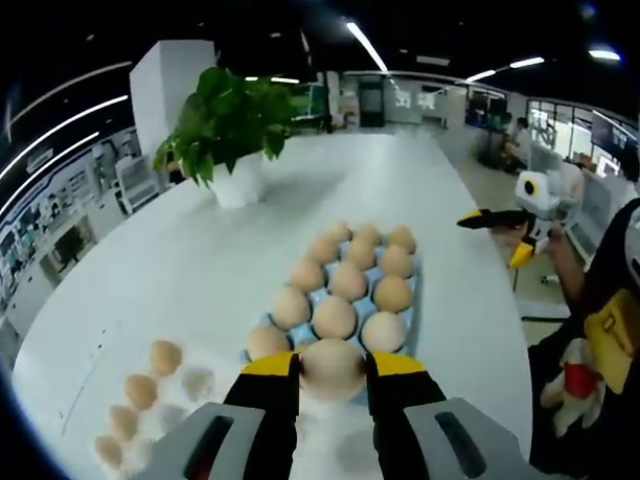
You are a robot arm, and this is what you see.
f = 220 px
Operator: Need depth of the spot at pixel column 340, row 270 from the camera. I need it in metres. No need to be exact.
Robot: about 0.23 m
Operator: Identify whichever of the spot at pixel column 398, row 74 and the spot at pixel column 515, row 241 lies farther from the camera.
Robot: the spot at pixel column 398, row 74
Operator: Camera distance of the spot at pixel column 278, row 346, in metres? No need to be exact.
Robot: about 0.17 m
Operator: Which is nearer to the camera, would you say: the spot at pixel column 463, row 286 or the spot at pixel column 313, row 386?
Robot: the spot at pixel column 313, row 386
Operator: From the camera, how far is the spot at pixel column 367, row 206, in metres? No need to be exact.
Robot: about 0.47 m
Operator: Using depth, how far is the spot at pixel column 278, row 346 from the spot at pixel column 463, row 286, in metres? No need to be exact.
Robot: about 0.25 m
